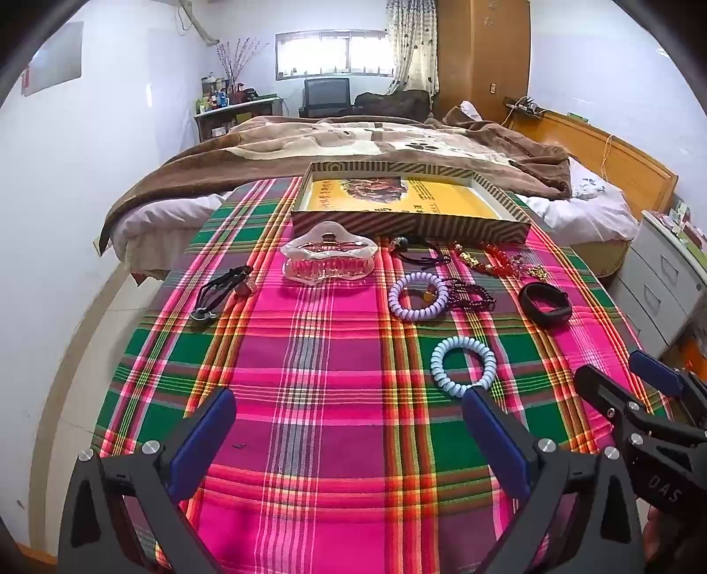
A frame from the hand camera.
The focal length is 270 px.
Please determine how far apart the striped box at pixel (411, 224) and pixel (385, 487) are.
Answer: 10.9 in
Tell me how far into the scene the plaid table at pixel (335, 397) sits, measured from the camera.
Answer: 7.0 in
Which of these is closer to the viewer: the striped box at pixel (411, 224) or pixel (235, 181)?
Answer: The striped box at pixel (411, 224)
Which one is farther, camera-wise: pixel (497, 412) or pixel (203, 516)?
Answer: Pixel (203, 516)
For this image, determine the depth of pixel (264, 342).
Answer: 8.3 in
